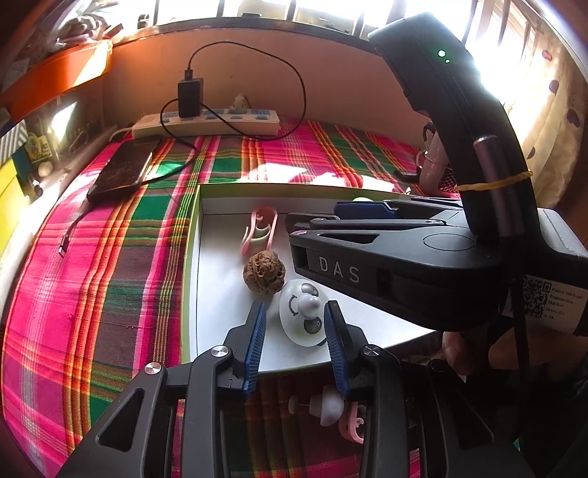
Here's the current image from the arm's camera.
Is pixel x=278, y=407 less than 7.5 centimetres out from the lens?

no

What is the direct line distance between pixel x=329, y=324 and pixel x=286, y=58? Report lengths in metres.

0.471 metres

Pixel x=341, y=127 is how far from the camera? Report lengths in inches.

17.6 inches

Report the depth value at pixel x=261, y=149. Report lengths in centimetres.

30.0 centimetres

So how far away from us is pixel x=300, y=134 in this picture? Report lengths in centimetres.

36.8 centimetres

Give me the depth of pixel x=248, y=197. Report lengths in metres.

0.193 metres

